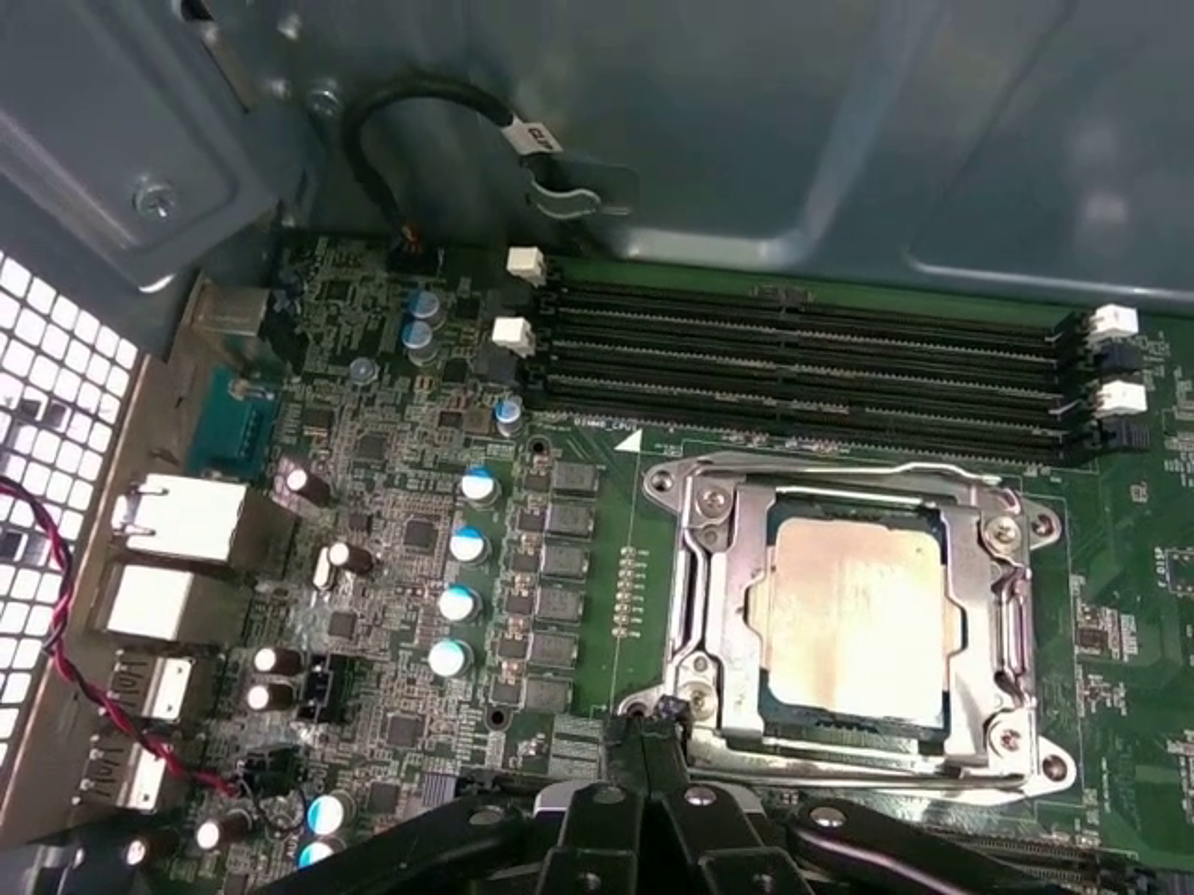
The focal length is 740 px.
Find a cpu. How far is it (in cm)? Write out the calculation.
Location: (857, 618)
Opposite edges: (744, 610), (943, 628)
Size in the image = √((943 − 744)² + (628 − 610)²) = 200 px
Real size ≈ 4.5 cm
Depth = focal length × real size / size in the image = 740 × 4.5 / 200 = 16.6 cm
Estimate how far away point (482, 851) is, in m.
0.096
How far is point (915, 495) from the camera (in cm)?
18.1
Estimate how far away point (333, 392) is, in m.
0.198
